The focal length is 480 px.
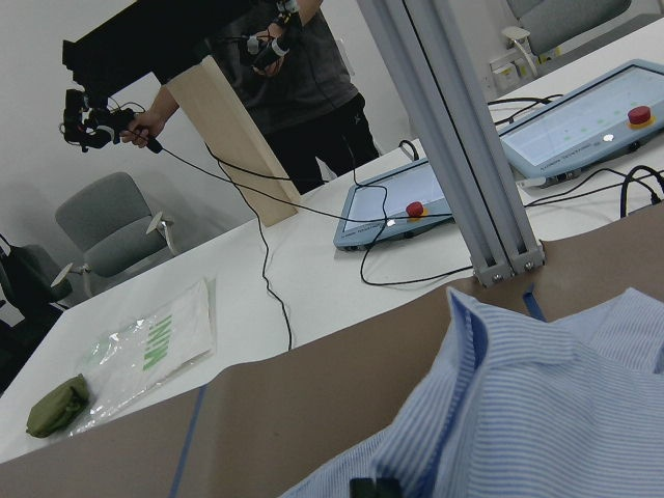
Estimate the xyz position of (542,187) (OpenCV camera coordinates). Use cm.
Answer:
(32.0, -9.2, 73.5)

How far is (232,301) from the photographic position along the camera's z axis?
91.0 centimetres

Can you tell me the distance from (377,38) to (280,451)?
36.3 centimetres

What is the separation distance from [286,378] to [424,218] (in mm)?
380

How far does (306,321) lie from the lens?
0.75 metres

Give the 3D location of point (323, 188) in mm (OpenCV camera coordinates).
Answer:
(-24, -139, 1123)

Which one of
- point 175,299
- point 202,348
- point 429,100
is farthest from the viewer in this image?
point 175,299

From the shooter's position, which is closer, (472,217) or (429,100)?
(429,100)

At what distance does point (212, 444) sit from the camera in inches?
18.97

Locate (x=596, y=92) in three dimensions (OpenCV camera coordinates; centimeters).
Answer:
(45.1, -26.5, 82.1)

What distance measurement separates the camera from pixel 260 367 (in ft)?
1.77

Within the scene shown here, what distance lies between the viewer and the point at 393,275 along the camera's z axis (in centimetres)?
74.1

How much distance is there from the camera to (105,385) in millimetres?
882

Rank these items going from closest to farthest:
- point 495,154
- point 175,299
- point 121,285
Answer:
point 495,154 < point 175,299 < point 121,285

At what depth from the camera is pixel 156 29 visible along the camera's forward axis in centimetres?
82.1

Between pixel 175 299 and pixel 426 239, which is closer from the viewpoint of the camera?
pixel 426 239

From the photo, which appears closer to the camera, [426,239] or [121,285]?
[426,239]

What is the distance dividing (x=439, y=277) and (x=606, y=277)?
0.28 m

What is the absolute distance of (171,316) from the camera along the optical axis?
971mm

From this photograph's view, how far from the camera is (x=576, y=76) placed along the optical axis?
932 millimetres

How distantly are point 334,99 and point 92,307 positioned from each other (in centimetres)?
83.2

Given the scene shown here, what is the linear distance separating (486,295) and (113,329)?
0.87m

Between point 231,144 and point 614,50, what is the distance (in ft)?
2.57
